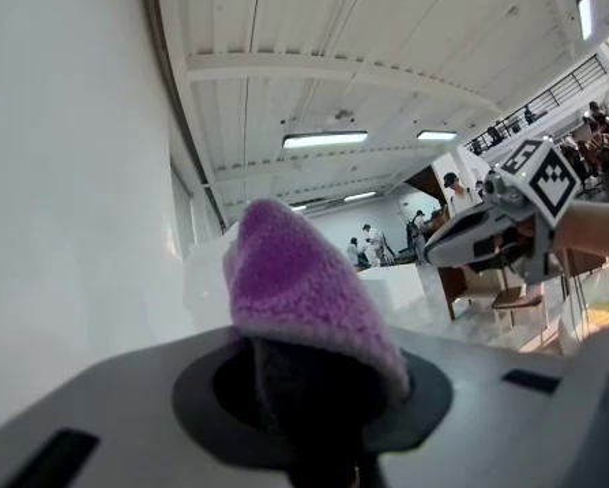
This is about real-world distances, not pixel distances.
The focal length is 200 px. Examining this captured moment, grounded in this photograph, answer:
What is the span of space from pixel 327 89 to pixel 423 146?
329.0 centimetres

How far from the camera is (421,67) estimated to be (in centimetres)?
157.3

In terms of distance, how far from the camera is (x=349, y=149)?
325.5cm

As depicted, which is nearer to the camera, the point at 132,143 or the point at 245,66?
the point at 132,143

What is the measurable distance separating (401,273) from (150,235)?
3252mm

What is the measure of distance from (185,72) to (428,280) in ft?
15.396

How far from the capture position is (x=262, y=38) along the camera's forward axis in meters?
1.049

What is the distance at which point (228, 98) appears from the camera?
5.078 ft

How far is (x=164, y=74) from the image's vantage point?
104.6 centimetres

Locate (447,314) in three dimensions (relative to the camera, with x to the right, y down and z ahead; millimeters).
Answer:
(1728, 906, 2180)

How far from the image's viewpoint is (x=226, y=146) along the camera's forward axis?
225.1 centimetres

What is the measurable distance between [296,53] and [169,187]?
1435 mm

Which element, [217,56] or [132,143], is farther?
[217,56]

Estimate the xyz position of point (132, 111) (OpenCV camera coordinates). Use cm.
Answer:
(-73.4, -53.0, 60.4)

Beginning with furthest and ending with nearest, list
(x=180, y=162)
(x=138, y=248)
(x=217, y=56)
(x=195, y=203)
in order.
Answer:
(x=195, y=203), (x=180, y=162), (x=217, y=56), (x=138, y=248)

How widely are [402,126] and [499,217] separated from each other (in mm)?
3541

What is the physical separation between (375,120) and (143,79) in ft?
9.199

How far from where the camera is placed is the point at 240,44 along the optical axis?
1.047 m

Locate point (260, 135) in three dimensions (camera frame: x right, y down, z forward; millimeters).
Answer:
(-542, -1307, 2248)

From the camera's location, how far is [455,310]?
217.0 cm

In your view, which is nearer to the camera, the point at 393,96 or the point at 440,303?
the point at 393,96

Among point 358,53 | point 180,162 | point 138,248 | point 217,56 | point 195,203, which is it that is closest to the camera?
point 138,248

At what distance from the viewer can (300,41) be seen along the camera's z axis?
3.759 feet
